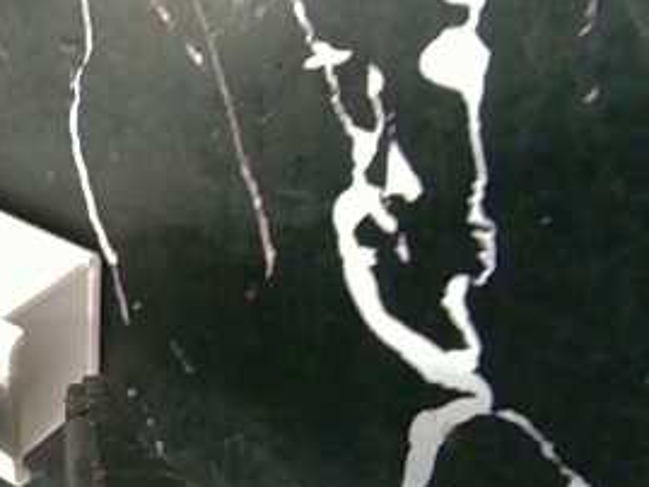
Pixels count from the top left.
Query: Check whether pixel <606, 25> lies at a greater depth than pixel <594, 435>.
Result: No
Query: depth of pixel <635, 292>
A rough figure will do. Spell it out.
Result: Five inches
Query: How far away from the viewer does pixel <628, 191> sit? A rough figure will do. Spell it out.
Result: Five inches
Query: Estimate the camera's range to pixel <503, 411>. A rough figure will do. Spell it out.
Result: Five inches
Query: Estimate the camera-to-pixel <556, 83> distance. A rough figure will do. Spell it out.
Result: Four inches
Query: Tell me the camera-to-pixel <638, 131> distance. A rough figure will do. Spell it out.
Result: Four inches
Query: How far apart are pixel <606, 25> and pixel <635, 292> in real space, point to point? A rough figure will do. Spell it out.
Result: One inch
